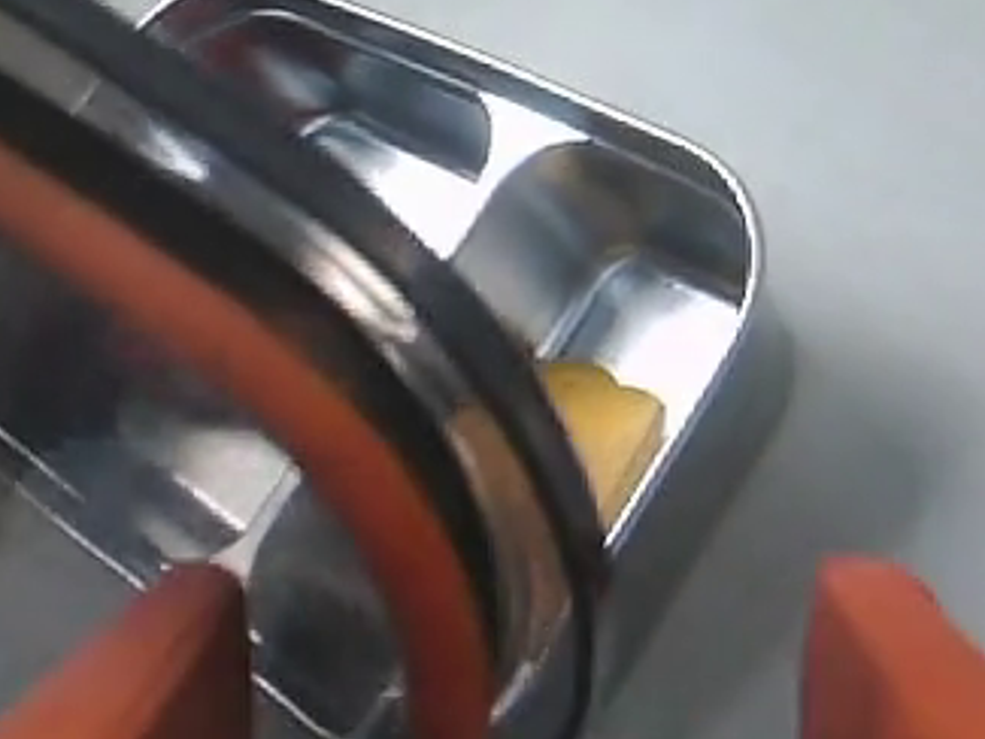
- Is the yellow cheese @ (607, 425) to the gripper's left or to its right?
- right
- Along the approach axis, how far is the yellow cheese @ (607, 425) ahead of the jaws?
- 21.5 cm
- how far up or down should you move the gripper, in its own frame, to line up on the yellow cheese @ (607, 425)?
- 8.4 cm down
